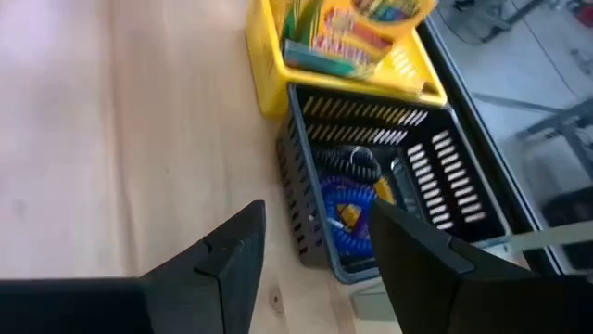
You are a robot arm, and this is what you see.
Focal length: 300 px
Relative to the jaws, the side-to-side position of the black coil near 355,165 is four centimetres to the right.
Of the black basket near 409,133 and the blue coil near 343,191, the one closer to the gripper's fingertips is the blue coil.
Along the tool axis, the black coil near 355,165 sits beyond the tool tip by twelve centimetres.
